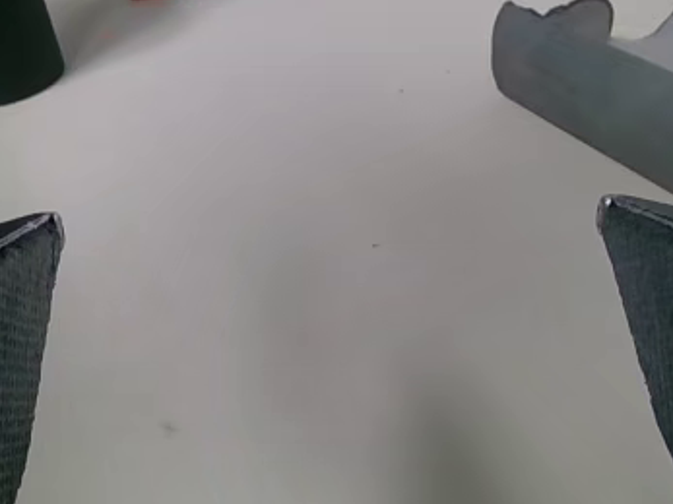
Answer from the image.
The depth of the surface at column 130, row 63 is 44.2 cm.
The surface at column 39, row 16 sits 41.5 cm from the camera.
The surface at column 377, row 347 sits 22.8 cm from the camera.
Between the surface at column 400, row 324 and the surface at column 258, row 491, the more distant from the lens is the surface at column 400, row 324.
